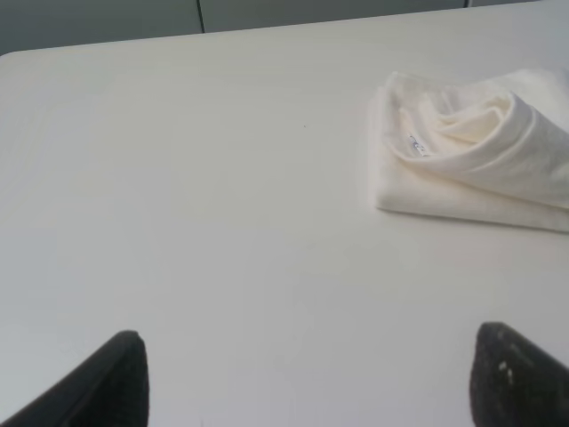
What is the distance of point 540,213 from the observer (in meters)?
0.446

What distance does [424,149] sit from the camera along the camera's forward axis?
1.607 feet

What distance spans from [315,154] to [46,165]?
0.874ft

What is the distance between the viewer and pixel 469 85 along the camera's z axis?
1.752 feet

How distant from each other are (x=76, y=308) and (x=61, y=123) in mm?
240

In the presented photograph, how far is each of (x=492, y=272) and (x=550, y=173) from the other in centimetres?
8.7

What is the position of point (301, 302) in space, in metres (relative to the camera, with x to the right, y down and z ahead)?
(0.014, 0.072, 0.423)

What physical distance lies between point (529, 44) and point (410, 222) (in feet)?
1.029

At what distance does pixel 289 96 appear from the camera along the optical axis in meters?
0.593

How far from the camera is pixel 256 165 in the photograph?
20.72 inches

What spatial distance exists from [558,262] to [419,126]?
0.561ft

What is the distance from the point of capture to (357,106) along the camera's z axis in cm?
57.6

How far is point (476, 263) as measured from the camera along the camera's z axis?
438 mm

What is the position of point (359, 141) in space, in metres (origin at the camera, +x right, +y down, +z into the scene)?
(0.076, -0.069, 0.541)

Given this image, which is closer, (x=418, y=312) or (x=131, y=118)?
(x=418, y=312)

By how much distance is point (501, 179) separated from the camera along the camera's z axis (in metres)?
0.424

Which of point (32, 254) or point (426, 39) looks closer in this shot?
point (32, 254)

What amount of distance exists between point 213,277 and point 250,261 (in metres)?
0.033

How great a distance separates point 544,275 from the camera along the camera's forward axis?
1.407 feet

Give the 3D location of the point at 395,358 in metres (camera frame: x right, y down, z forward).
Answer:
(0.080, 0.106, 0.390)
